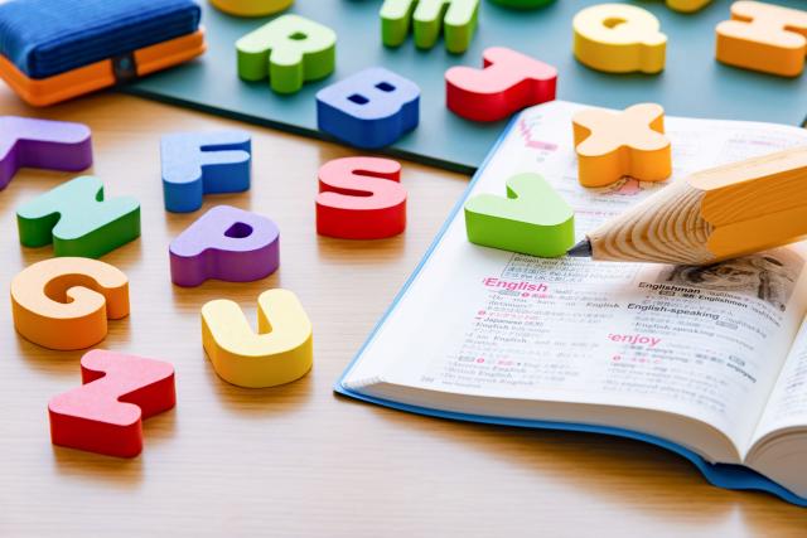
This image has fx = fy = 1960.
What's the foam letter at pixel [111, 403]'s width? In cm, please. Tell me briefly.
Maybe 2.9 centimetres.

How wide should I open the fingers to get around the yellow foam letter at pixel [262, 347]? In cm, please. Answer in a sentence.
My estimate is 2.3 centimetres.

Hey, how wide's the orange foam letter at pixel [68, 301]? In cm, please. Tell me briefly.
Something like 2.6 centimetres.

what is distance between the orange foam letter at pixel [68, 301] and the foam letter at pixel [111, 403]
In cm, please. Tell me briefly.
approx 4.5 centimetres

